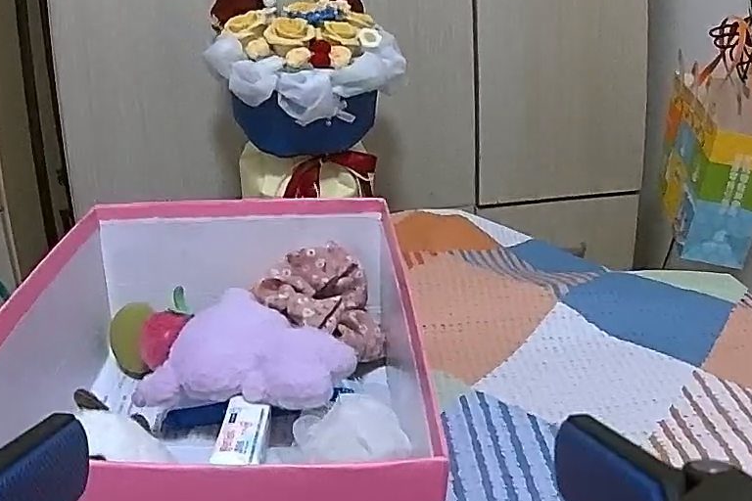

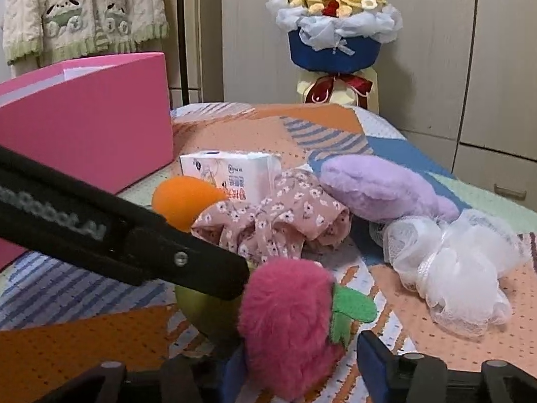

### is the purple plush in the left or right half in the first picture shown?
left

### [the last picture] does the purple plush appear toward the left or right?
right

